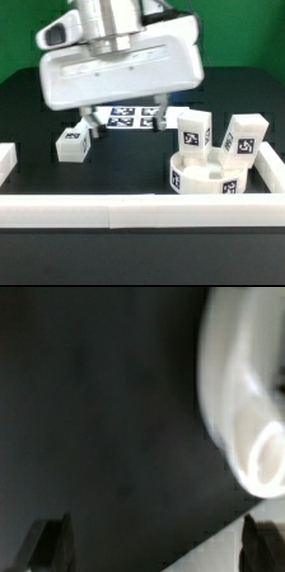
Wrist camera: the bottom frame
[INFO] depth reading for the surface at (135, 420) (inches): 5.6
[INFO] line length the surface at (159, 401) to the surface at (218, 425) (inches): 1.6
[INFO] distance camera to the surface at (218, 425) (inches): 5.3
